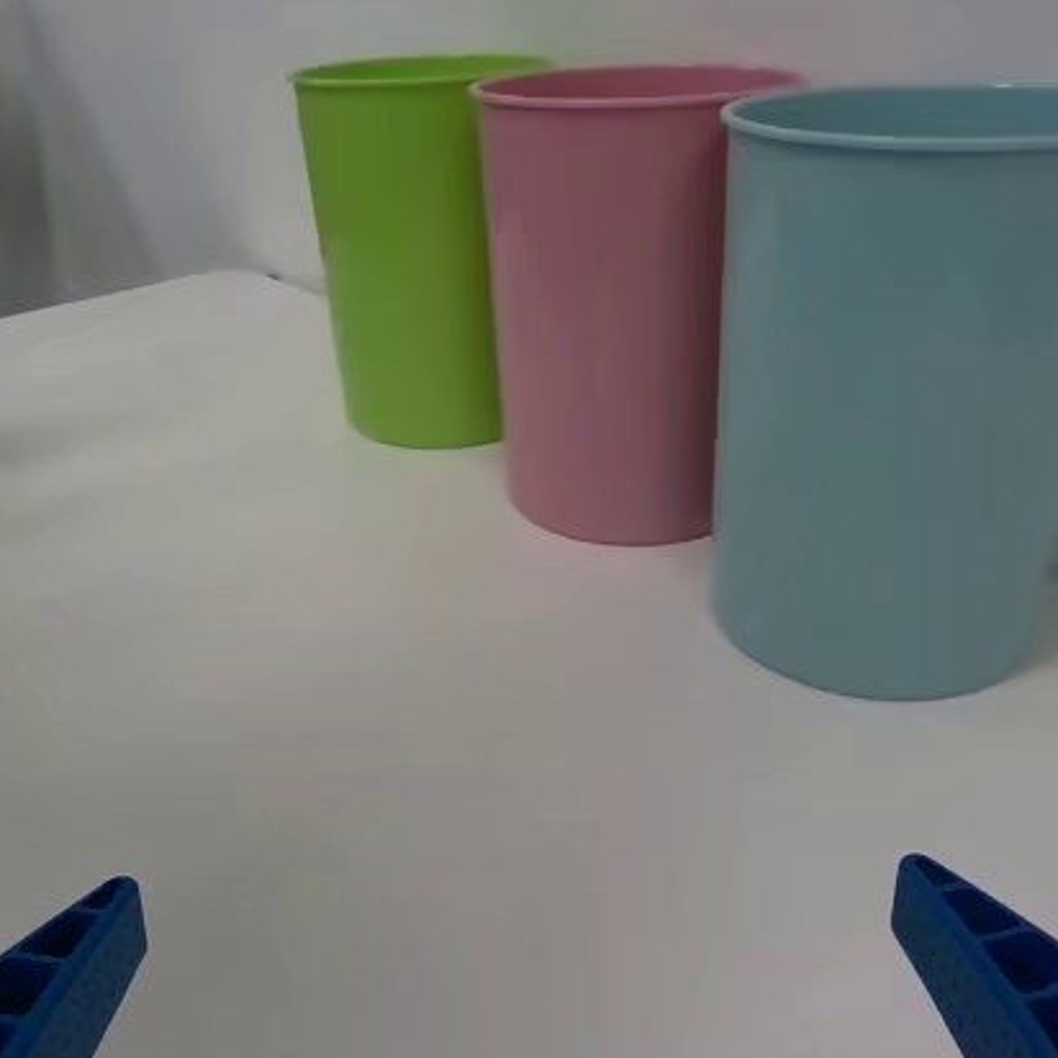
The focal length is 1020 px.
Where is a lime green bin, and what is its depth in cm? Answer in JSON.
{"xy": [414, 247], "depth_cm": 59.7}
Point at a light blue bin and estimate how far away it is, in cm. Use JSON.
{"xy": [915, 386], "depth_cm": 35.7}
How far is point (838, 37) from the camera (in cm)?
49.4
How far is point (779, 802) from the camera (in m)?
0.383
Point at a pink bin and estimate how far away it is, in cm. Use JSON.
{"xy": [622, 296], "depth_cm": 47.6}
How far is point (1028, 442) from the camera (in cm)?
36.6
